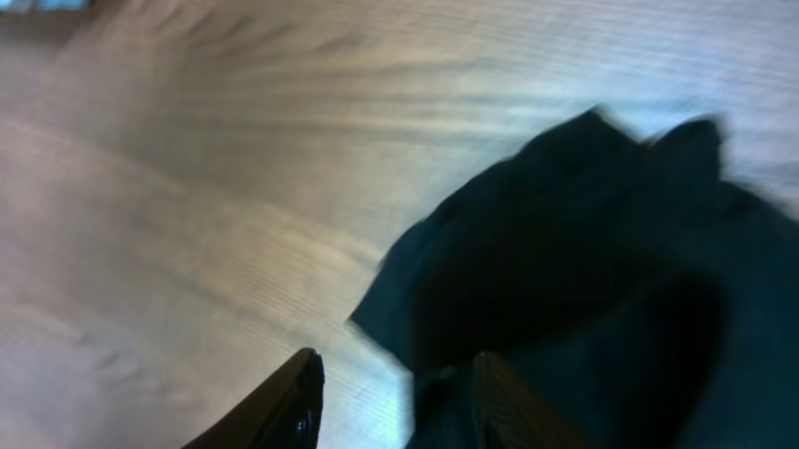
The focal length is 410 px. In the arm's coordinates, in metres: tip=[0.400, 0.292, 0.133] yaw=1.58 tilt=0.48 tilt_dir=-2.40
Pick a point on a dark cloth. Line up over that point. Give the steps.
Dark cloth: pixel (601, 266)
Going straight down, the gripper lands at: (473, 272)
Error right in the image ≈ 0.061 m
Error up in the image ≈ 0.007 m
Image right, in the arm's axes = (cos(yaw), sin(yaw)) = (cos(1.58), sin(1.58)) = (-0.009, 1.000)
Image up, in the arm's axes = (-sin(yaw), cos(yaw)) = (-1.000, -0.009)
Move = error right × image right + error up × image up = 0.061 × (-0.009, 1.000) + 0.007 × (-1.000, -0.009) = (-0.008, 0.061) m
New position = tip + move = (0.400, 0.292) + (-0.008, 0.061) = (0.392, 0.353) m
Distance to move = √((-0.008)² + 0.061²) = 0.062 m
Lined up to begin with (within 0.02 m)? 0.062 ≥ 0.02, so no
